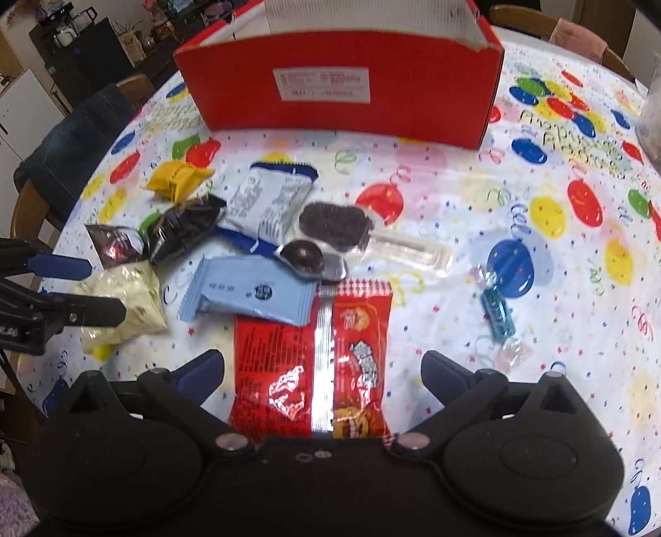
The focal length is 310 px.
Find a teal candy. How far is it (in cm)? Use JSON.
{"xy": [496, 314], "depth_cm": 17.2}
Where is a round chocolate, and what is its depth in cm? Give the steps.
Pixel: (305, 256)
Edge pixels: (287, 244), (323, 269)
Size in pixels = √((323 - 287)² + (269 - 244)²) = 44 px
Physical size ≈ 2.9 cm
Distance = focal length × physical size / size in pixels = 310 × 2.9 / 44 = 20.4 cm
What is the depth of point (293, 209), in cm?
22.1
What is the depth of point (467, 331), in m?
0.18
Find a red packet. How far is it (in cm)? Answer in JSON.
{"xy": [313, 367], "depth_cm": 15.4}
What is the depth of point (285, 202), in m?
0.21
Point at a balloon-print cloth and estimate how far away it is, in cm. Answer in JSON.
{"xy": [517, 198], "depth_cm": 21.0}
